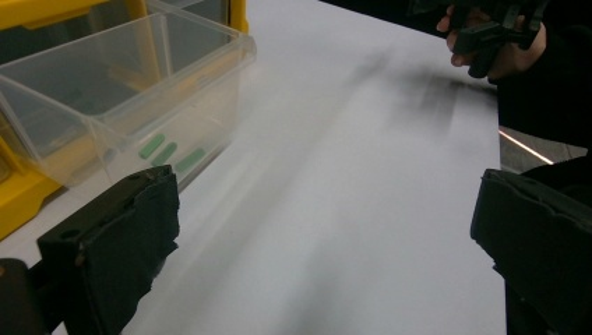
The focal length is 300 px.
[request] Who is nearer to the camera, the spot at 291,41 or the drawer at 119,90?
[reply] the drawer at 119,90
[request] How far does the spot at 401,137 lie from the point of view of this shot? Roughly is fine. Say it as you would aloud.
[reply] thirty-two centimetres
[request] Report the point-to-point distance between the spot at 46,161 and the drawer at 119,90. Roughly is fine. Say it as you would aloud.
[reply] seven centimetres
[request] Estimate the distance that separates the spot at 334,173 and the spot at 401,137. Roughly is fine. Say it as you would aloud.
[reply] ten centimetres
[request] I want to know how far the spot at 355,85 is from the camera. Roughly is fine. Say it as you would aloud.
[reply] thirty-nine centimetres
